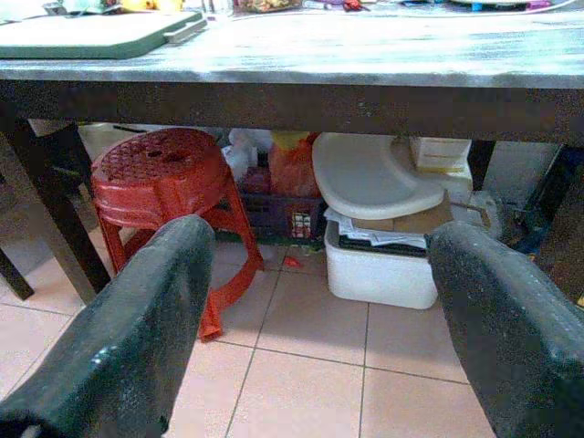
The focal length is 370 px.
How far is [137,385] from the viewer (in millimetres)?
60

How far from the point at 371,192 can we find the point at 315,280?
322 mm

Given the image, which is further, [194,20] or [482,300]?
[194,20]

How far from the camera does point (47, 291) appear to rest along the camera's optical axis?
3.722 ft

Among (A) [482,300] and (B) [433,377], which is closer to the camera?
(A) [482,300]

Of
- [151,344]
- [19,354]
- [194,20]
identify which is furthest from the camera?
[19,354]

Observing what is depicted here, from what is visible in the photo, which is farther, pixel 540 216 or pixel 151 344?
pixel 540 216

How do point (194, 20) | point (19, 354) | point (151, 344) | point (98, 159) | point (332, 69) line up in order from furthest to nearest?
point (19, 354) > point (98, 159) > point (194, 20) > point (332, 69) > point (151, 344)

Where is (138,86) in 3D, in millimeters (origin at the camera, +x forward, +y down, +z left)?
(502, -174, 206)

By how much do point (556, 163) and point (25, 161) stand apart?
4.160 feet

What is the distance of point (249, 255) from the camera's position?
1022 mm

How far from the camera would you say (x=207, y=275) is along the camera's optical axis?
98mm

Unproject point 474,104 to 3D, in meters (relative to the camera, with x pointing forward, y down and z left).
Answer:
(0.416, -0.124, -0.211)

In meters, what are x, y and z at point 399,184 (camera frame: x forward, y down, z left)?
(0.931, -0.073, -0.277)

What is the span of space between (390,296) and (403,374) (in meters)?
0.19

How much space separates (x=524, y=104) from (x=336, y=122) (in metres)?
0.21

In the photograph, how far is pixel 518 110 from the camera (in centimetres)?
41.0

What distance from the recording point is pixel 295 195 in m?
1.09

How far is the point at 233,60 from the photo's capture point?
459 millimetres

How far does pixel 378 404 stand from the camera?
31.43 inches

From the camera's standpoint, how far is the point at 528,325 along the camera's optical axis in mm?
63

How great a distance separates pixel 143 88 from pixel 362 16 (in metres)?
0.41

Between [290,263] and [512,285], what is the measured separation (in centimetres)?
106.7
